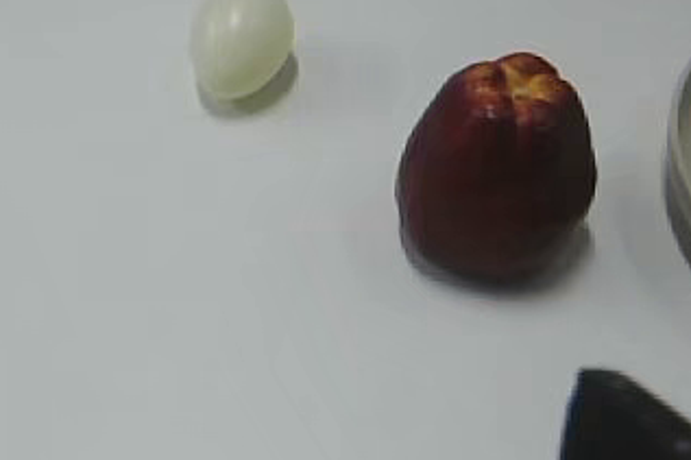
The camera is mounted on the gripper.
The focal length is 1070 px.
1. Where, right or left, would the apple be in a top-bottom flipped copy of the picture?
right
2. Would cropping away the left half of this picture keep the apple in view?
yes
